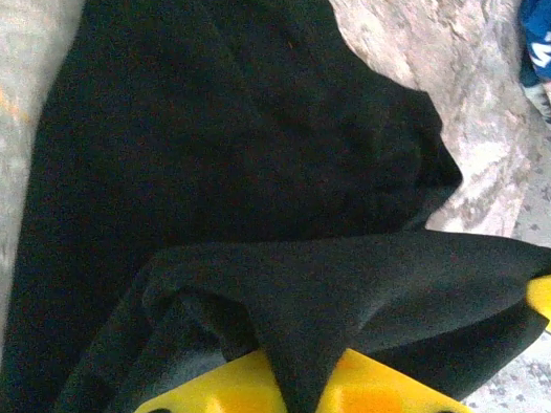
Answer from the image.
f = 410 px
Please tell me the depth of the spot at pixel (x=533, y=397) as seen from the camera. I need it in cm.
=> 64.3 cm
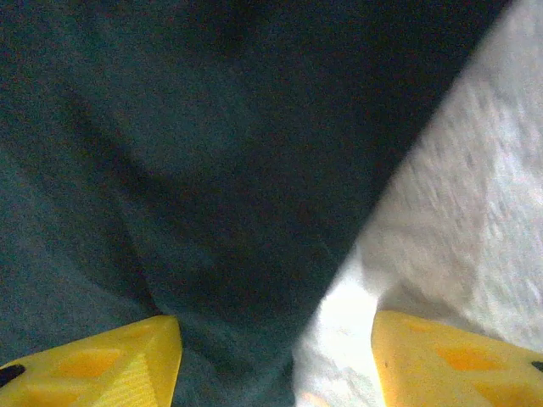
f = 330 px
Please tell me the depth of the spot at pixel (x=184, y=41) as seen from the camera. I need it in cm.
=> 8.3 cm
